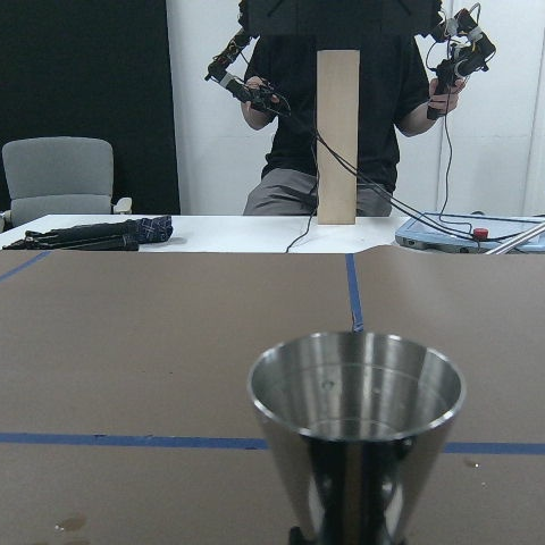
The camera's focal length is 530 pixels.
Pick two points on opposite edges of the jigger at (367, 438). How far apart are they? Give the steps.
Physical size ≈ 5.8 cm
Edge pixels: (266, 438), (444, 438)
Apparent size = 444 - 266 = 178 px
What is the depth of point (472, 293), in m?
0.555
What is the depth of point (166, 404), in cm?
35.8
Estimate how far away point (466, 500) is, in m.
0.273
